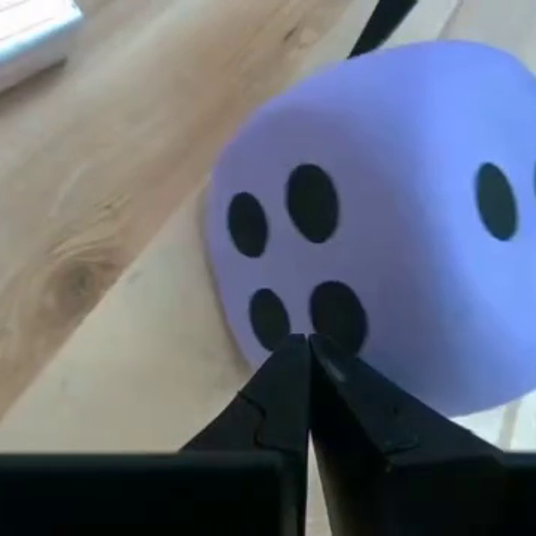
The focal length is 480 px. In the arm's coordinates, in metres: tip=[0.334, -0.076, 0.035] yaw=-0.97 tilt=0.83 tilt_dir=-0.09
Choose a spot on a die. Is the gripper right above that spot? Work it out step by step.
Die: at (414, 268)
Spot straight below the gripper: (219, 366)
Gap right in the image ≈ 0.002 m
Gap up in the image ≈ 0.015 m
Image right, in the arm's axes = (cos(yaw), sin(yaw)) = (cos(-0.97), sin(-0.97)) = (0.565, -0.825)
Image up, in the arm's axes = (-sin(yaw), cos(yaw)) = (0.825, 0.565)
Move = gap right × image right + gap up × image up = 0.002 × (0.565, -0.825) + 0.015 × (0.825, 0.565) = (0.014, 0.007) m
New position = tip + move = (0.334, -0.076) + (0.014, 0.007) = (0.348, -0.069) m
Length of the move = √(0.014² + 0.007²) = 0.016 m
Lined up (within 0.02 m)? 0.016 < 0.02, so yes
